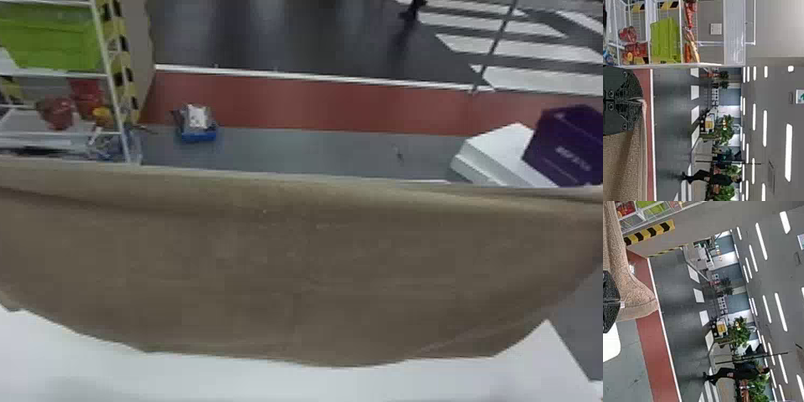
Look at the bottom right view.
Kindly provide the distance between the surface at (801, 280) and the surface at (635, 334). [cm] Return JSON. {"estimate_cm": 351.5}
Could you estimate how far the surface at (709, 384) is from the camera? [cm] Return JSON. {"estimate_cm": 563.4}
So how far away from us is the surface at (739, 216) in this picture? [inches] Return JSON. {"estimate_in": 100.1}
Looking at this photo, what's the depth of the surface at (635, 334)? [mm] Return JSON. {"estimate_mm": 2234}
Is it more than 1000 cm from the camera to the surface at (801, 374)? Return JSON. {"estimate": false}
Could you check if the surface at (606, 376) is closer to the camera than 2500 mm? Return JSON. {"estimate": true}
